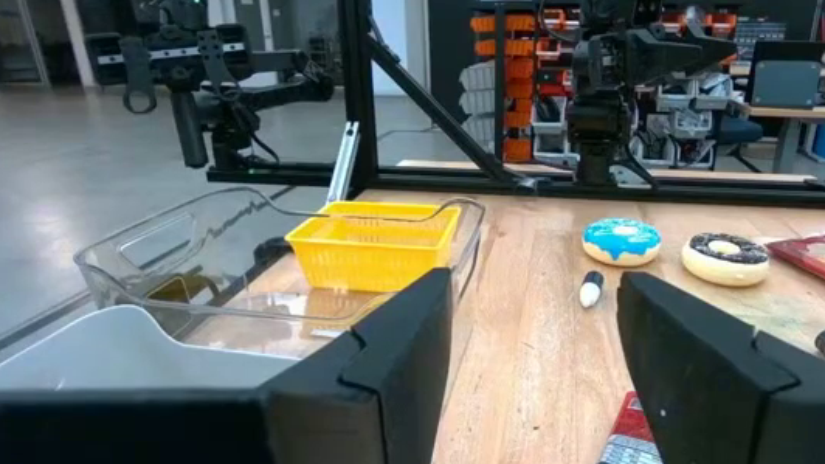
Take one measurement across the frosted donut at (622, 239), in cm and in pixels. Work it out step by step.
True span ≈ 8.0 cm
Edge pixels: (583, 242), (659, 242)
Span in the image = 659 − 583 = 76 px
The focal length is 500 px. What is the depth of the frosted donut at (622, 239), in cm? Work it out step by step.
Depth = focal length × true span ÷ span in the image = 500 × 8.0 ÷ 76 = 52.6 cm
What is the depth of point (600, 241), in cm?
54.5
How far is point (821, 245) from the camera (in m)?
0.556
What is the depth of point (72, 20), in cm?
459.4
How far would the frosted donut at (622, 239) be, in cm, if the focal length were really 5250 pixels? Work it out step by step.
Depth = focal length × true span ÷ span in the image = 5250 × 8.0 ÷ 76 = 552.6 cm
